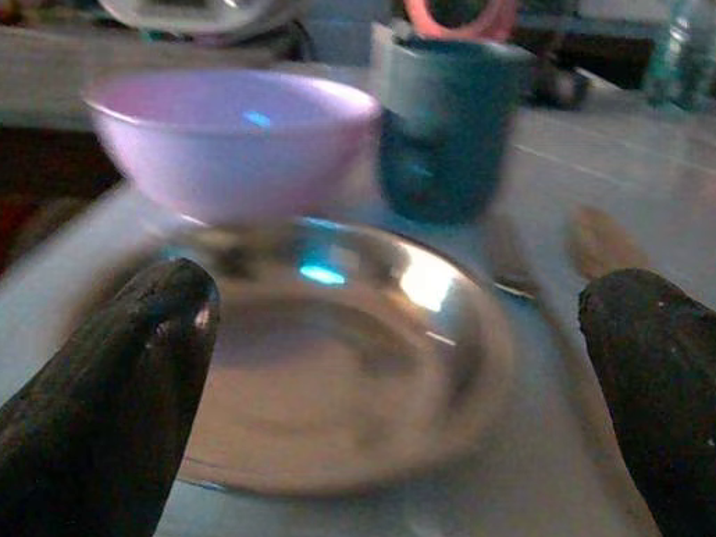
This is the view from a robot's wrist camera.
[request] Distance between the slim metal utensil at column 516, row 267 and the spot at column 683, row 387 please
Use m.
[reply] Roughly 0.20 m.
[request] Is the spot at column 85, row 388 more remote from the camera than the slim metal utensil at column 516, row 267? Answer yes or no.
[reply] no
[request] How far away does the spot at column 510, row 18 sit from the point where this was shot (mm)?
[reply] It's 687 mm away.
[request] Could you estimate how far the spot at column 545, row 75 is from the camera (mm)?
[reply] 594 mm, roughly.
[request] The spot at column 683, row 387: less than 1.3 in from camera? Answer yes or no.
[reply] no
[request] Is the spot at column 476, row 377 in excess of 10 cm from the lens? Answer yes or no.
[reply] yes
